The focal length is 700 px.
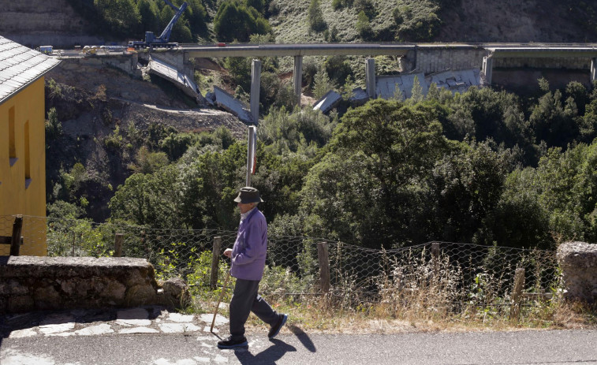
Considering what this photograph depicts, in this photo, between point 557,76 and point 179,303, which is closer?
point 179,303

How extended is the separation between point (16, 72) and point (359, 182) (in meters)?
11.1

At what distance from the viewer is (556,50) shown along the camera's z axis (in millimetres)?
60656

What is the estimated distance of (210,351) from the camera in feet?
21.2

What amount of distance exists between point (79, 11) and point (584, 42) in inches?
1903

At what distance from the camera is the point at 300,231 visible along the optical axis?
21.9 meters

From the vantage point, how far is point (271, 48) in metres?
56.3

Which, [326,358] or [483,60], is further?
[483,60]

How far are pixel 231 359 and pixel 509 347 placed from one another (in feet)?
8.65

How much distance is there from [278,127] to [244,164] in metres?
19.9

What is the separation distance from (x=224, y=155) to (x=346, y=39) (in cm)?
4259

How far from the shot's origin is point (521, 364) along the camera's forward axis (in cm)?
631

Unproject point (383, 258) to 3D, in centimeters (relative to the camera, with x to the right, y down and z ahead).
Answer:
(100, 89, 829)

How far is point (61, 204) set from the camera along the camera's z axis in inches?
1416

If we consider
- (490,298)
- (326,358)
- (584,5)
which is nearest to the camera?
(326,358)

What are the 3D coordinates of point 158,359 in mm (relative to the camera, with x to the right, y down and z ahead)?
(-1223, 1555, 6172)

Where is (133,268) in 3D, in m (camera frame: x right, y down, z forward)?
(-1.69, 0.88, 7.21)

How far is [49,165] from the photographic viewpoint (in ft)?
135

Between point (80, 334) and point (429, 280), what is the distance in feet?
12.8

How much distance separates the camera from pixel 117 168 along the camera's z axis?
141ft

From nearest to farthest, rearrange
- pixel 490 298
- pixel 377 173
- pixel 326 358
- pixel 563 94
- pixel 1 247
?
pixel 326 358 < pixel 490 298 < pixel 1 247 < pixel 377 173 < pixel 563 94

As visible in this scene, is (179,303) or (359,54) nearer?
(179,303)

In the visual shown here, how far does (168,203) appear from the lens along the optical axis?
27.9 metres
